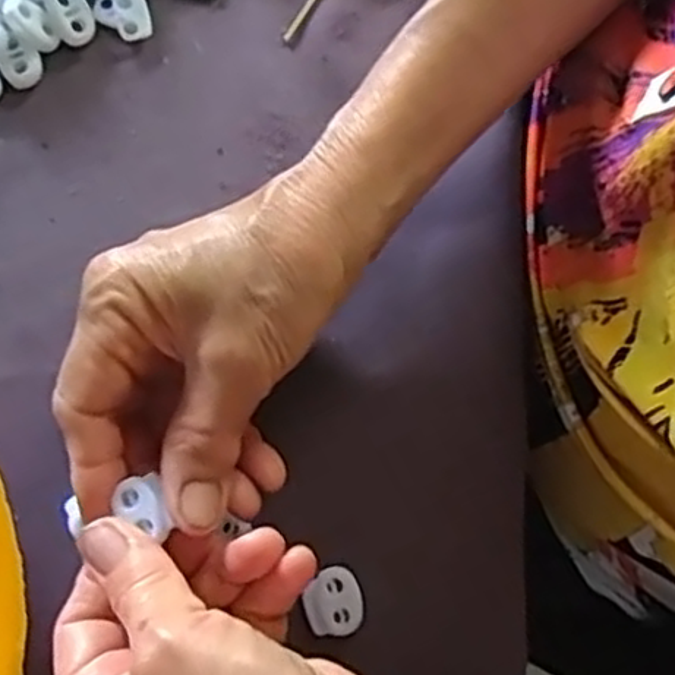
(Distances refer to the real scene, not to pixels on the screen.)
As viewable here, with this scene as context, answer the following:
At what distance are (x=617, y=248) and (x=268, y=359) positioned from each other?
118mm

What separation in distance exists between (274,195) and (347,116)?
3.5 cm

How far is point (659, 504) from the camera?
1.044 feet

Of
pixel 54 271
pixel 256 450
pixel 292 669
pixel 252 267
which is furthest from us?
pixel 54 271

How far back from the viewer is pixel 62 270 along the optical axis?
337 millimetres

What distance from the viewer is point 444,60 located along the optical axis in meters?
0.284

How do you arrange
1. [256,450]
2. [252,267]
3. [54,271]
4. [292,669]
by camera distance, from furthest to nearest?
[54,271] → [256,450] → [252,267] → [292,669]

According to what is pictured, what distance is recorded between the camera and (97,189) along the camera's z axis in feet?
1.132

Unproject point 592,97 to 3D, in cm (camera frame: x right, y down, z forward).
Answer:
(8.6, -8.1, 32.0)

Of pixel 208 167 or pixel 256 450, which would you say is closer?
pixel 256 450

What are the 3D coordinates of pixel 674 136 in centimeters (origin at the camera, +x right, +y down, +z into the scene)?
(9.3, -5.5, 26.2)

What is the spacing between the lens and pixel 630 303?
0.303m

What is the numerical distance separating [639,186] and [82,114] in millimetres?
201

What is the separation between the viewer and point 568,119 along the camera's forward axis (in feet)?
1.060

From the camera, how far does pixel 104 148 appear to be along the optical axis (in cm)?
34.8

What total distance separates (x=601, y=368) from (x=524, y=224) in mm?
70

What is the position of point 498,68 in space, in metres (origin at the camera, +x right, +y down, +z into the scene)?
(0.050, -0.083, 0.292)

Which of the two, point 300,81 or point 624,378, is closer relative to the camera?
point 624,378

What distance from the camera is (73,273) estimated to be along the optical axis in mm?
338

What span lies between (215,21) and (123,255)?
0.425 ft

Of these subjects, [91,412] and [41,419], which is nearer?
[91,412]

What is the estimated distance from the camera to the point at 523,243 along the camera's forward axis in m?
0.348

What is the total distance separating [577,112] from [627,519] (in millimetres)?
144
